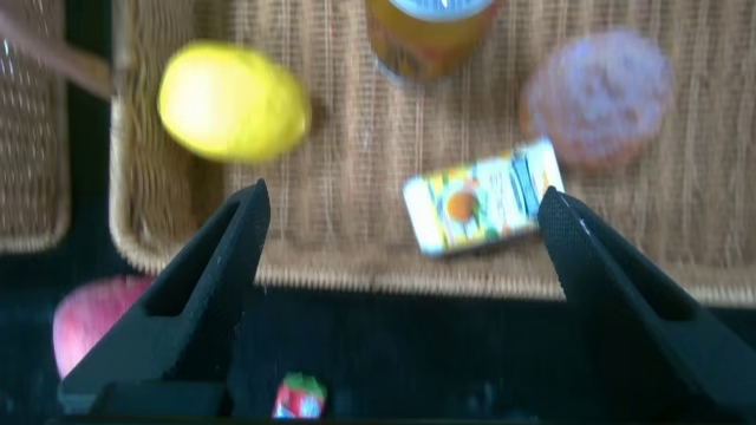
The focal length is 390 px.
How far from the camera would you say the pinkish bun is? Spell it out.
one hundred eighty-two millimetres
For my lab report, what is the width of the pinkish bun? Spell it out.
sixty-four millimetres
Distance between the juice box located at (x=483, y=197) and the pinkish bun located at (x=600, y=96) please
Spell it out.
seventy-two millimetres
